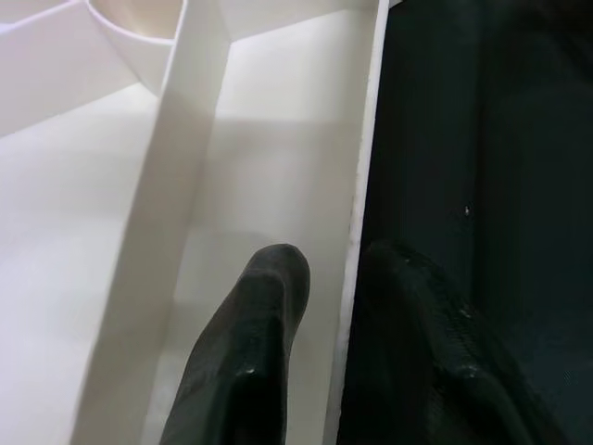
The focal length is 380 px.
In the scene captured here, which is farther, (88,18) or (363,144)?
(88,18)

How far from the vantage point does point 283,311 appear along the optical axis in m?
0.07

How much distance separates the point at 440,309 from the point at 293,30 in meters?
0.15

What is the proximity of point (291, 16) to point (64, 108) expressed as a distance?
11.5cm

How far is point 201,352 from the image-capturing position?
0.06 m

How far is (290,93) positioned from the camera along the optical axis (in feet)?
0.52

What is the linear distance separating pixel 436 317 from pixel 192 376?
42 mm

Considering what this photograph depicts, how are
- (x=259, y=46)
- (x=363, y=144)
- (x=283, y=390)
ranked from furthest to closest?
(x=259, y=46) > (x=363, y=144) > (x=283, y=390)

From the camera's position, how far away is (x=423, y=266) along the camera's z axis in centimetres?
7.6

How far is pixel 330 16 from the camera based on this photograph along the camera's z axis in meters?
0.17

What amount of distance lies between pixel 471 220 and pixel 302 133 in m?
0.07

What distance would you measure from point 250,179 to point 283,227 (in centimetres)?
2.5

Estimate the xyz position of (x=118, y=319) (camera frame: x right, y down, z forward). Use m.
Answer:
(-0.053, 0.029, 0.111)

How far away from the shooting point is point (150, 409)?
0.12 metres

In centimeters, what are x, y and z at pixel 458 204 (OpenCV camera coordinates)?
(5.5, -0.6, 13.1)

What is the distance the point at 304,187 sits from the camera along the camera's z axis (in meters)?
0.14

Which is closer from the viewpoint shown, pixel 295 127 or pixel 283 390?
pixel 283 390

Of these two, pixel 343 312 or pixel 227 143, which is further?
pixel 227 143

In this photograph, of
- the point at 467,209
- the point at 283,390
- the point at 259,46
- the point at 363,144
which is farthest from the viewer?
the point at 259,46

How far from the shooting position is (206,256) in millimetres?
140

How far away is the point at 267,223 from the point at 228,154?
0.04 meters

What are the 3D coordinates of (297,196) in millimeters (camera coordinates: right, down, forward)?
(-1, -9, 141)

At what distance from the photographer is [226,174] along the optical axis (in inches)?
5.94
